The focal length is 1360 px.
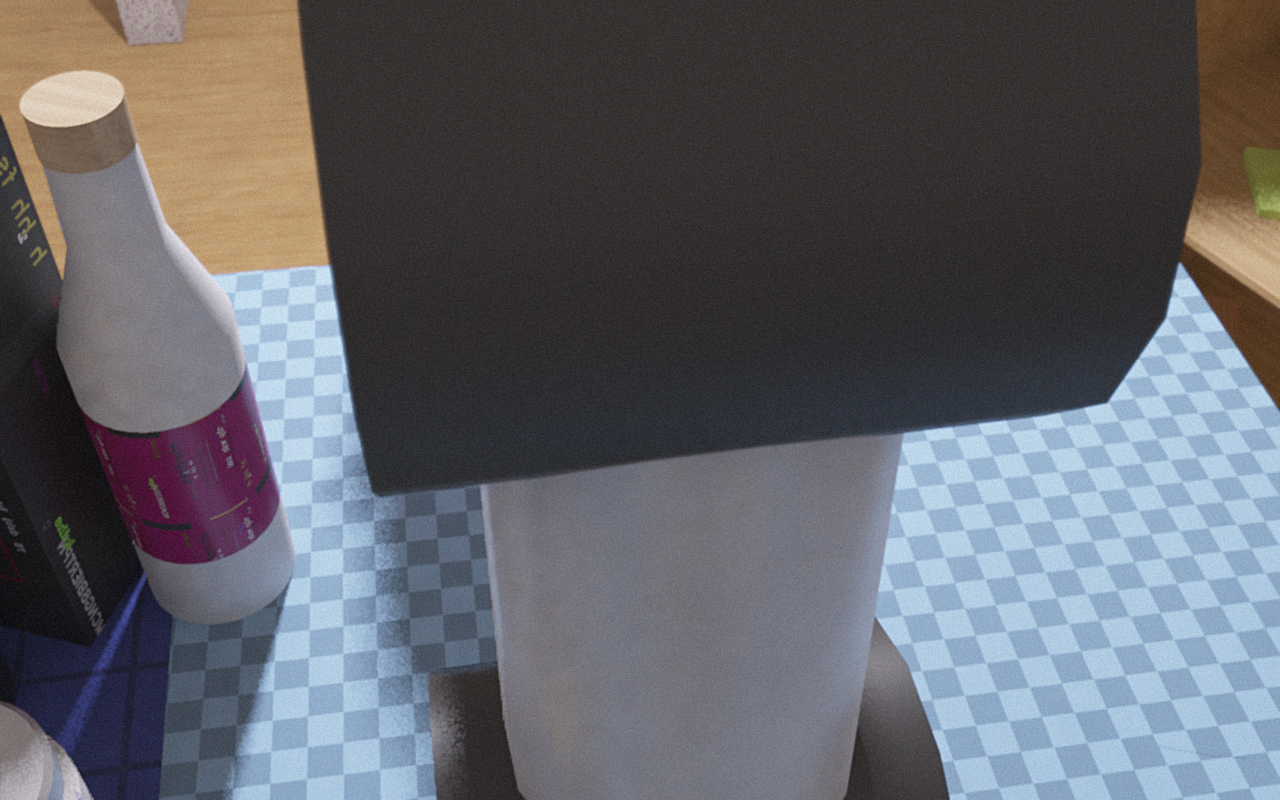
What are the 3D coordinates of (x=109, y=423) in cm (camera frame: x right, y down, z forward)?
(-18.4, 0.8, 47.2)

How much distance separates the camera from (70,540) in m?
0.52

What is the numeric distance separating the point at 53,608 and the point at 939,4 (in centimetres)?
46.4

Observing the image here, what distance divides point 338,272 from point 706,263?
0.05 m

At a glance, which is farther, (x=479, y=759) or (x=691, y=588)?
(x=479, y=759)

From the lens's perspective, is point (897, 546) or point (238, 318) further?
point (238, 318)

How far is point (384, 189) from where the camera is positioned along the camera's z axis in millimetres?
166

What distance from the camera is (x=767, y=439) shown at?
20.6 centimetres

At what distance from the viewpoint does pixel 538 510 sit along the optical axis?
23.5 centimetres

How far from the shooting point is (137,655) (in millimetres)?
543

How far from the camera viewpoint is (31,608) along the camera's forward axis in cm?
53.4

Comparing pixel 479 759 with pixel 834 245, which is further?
pixel 479 759

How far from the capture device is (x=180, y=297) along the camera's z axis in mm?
454

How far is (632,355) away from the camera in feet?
0.60

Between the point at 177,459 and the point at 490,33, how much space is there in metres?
0.36

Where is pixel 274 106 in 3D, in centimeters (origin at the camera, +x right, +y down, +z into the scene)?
(-59.5, -47.8, 221.1)

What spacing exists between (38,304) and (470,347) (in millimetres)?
345
